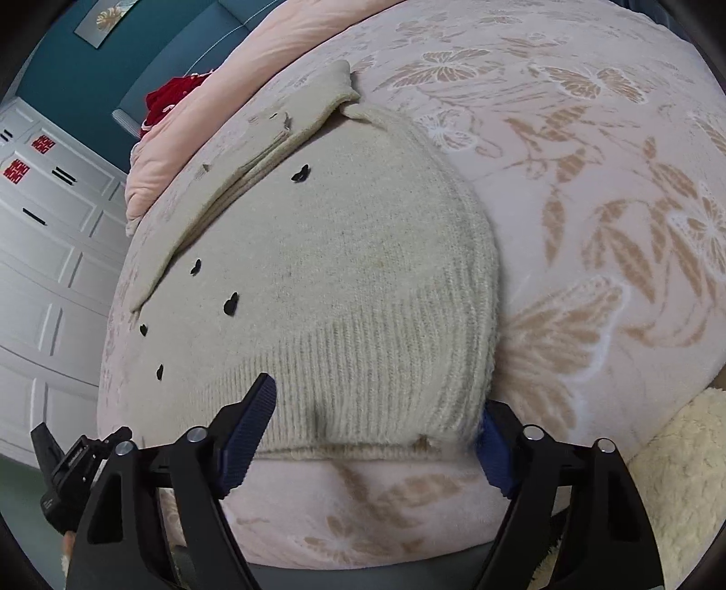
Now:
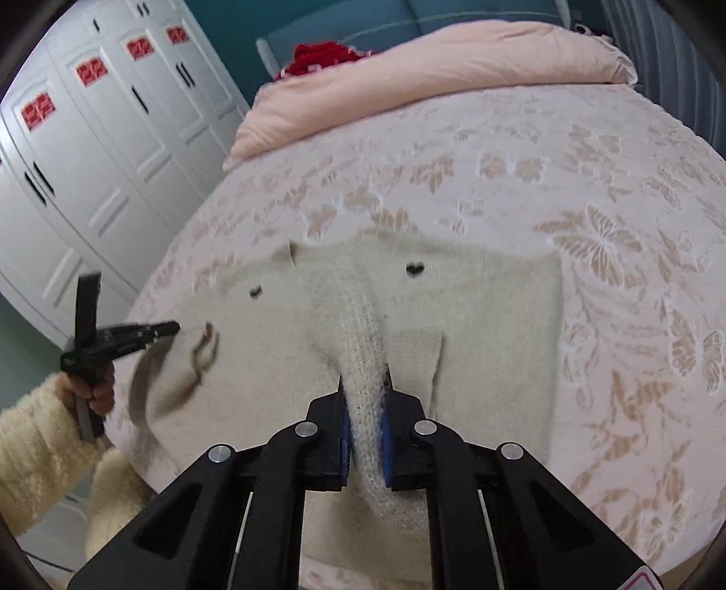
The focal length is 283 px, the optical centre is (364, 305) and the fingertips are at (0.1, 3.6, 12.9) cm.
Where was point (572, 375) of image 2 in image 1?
[460, 142]
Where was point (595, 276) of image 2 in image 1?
[444, 82]
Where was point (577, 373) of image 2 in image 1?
[465, 138]
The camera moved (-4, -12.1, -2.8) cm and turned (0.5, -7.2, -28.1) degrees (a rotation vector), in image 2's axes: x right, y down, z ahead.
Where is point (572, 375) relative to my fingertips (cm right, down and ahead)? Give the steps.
Match in image 1: (460, 142)
Lens distortion: too large to triangulate
Estimated depth ≈ 18.1 cm
Right of the camera ≈ 17.1 cm
Down from the camera ≈ 5.8 cm
Offset = (right, down, depth) - fingertips = (17.1, 5.8, 18.1) - (0.1, 3.6, 12.9) = (17.0, 2.2, 5.2) cm
Between the fingers? no
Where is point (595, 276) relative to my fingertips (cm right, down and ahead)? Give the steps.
Match in image 1: (444, 82)
Lens distortion: too large to triangulate
Estimated depth ≈ 21.9 cm
Right of the camera ≈ 24.0 cm
Down from the camera ≈ -3.0 cm
Offset = (right, down, depth) - fingertips = (24.0, -3.0, 21.9) - (0.1, 3.6, 12.9) = (23.9, -6.6, 9.0) cm
Between the fingers? no
